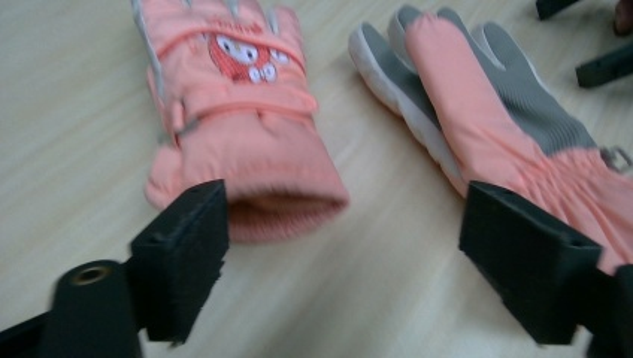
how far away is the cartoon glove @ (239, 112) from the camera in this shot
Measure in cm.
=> Maybe 15.1 centimeters.
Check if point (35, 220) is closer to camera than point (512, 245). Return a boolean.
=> False
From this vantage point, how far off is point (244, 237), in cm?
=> The camera is 16.9 centimeters from point (244, 237).
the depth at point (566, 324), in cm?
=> That's 6.8 centimeters.
